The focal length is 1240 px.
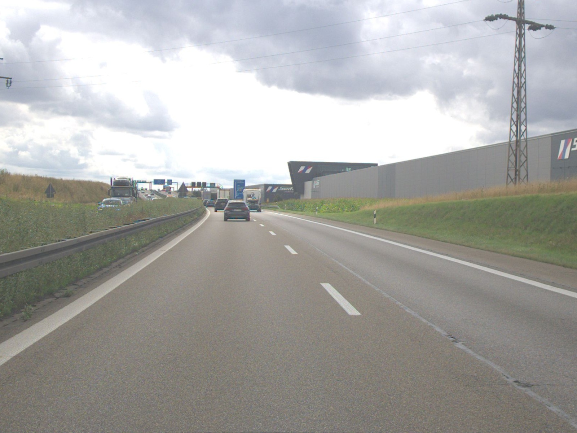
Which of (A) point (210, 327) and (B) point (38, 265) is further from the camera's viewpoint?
(B) point (38, 265)

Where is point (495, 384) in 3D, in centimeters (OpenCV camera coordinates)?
(171, 138, 1030)

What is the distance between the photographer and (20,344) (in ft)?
41.7

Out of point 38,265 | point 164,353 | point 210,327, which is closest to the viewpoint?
point 164,353

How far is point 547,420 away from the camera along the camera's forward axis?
28.0 ft

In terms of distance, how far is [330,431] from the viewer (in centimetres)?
815

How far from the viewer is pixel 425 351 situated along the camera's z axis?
40.8 feet

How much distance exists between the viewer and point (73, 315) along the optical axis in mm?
16095

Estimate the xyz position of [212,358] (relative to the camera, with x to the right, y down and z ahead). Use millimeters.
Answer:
(-724, 1342, 11784)

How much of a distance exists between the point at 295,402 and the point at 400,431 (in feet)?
4.10

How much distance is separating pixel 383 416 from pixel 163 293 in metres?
11.1

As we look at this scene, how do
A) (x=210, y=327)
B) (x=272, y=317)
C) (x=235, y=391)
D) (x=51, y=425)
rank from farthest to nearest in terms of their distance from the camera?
(x=272, y=317)
(x=210, y=327)
(x=235, y=391)
(x=51, y=425)

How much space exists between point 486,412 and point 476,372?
6.62 ft

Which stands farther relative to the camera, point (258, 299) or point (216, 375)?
point (258, 299)

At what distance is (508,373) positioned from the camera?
11.1 meters

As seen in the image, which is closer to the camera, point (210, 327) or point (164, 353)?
point (164, 353)

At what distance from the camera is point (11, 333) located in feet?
46.1

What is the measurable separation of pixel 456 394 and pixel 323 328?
4874 millimetres

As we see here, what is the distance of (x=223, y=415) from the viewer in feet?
28.4

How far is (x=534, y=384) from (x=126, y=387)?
3380 millimetres

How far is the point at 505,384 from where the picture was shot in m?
10.3

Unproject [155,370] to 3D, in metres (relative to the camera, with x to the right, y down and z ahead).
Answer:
(-1.17, 1.35, 10.92)

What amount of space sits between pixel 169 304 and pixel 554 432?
399 inches
